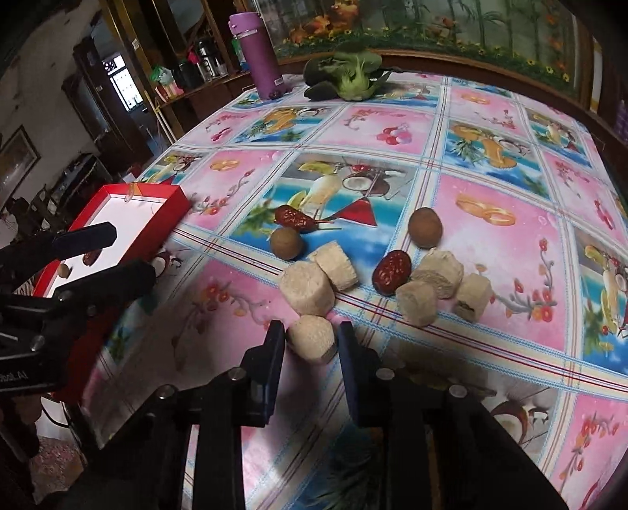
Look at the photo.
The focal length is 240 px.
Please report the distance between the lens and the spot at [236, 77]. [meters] Somewhere near 1.069m.
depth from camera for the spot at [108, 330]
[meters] 0.152m.
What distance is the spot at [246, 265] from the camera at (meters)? Close to 0.166m.
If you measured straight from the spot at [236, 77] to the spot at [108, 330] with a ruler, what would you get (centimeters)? I get 144.6cm.
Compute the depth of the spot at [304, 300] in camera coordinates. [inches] I'd estimate 4.6in.
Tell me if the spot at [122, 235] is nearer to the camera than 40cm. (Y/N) Y
